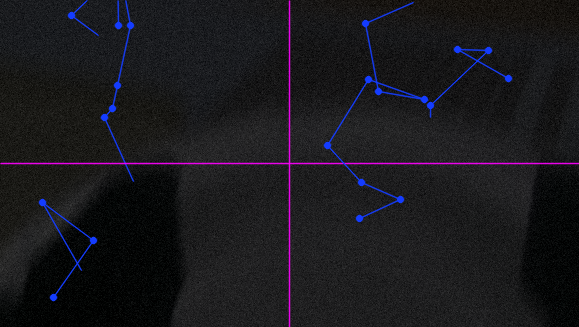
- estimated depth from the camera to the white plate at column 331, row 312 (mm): 200
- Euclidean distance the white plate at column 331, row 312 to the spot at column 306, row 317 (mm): 9
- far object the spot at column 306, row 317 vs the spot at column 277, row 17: spot at column 277, row 17
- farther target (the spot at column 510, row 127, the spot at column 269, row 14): spot at column 269, row 14
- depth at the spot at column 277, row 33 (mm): 384
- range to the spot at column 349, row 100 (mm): 308
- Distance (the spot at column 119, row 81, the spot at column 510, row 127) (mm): 226
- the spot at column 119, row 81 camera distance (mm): 357
